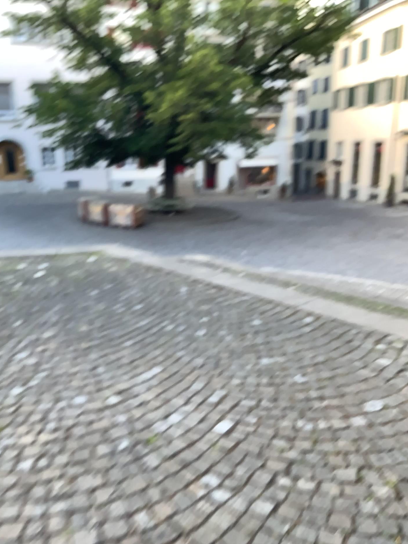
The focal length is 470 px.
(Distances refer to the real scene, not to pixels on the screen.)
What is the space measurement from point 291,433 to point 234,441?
0.89 ft

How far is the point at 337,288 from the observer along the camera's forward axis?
13.9ft

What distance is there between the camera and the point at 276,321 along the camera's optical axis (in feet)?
11.8

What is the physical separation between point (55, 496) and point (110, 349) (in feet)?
4.66

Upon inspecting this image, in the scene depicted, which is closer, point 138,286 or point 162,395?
point 162,395

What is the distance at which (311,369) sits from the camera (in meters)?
2.81

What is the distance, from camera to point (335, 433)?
2168mm

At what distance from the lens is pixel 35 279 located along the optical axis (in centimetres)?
472

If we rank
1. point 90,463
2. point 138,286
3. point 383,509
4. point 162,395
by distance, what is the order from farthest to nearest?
point 138,286, point 162,395, point 90,463, point 383,509

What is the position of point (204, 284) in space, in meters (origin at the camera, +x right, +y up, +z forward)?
(0.00, -0.12, 4.56)

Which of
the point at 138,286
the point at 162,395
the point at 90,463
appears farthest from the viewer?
the point at 138,286

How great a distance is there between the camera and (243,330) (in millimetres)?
3450

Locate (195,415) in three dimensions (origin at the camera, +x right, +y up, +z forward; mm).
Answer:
(-43, -714, 2359)

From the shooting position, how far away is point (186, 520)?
5.41 ft

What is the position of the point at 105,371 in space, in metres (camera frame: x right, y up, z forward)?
(-0.60, -0.61, 2.87)

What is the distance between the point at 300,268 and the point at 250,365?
1923 mm

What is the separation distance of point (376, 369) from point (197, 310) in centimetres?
155

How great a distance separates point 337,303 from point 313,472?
219cm

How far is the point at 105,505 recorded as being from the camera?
68.9 inches

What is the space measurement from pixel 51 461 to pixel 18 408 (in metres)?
0.57

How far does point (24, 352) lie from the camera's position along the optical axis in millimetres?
3199

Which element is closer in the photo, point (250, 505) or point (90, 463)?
point (250, 505)
